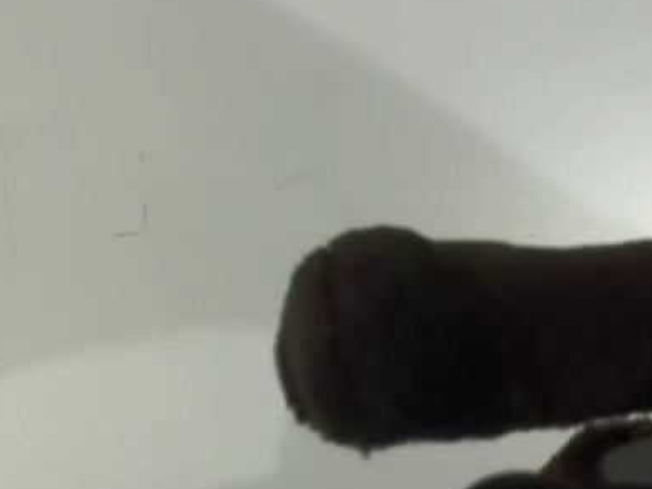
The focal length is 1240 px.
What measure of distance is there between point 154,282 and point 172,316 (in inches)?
0.48

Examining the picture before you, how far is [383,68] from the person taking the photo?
0.345 meters

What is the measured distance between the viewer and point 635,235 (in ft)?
0.987

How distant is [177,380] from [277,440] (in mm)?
39

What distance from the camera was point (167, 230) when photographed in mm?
382

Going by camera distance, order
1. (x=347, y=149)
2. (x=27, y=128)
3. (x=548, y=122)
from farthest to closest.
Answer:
(x=27, y=128) > (x=347, y=149) > (x=548, y=122)

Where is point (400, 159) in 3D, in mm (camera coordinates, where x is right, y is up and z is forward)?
(20, 23, 340)

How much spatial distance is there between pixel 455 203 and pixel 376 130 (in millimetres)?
32

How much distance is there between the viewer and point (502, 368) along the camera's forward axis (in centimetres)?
16.9

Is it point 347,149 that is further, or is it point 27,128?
point 27,128

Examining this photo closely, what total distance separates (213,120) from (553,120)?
0.354 feet

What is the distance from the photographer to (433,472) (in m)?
0.328

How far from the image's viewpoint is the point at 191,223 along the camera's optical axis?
0.378 meters

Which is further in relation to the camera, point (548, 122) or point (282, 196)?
point (282, 196)

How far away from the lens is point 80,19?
406mm

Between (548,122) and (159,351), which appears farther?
(159,351)

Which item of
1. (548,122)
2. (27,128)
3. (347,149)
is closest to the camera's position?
(548,122)

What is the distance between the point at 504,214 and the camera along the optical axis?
322mm

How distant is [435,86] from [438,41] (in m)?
0.012

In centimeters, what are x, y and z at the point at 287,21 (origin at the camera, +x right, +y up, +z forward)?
(-1.0, 6.4, 36.4)

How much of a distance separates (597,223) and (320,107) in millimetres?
91

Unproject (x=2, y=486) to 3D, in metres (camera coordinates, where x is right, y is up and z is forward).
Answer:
(-0.097, -0.075, 0.411)

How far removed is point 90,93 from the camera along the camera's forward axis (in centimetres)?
40.1
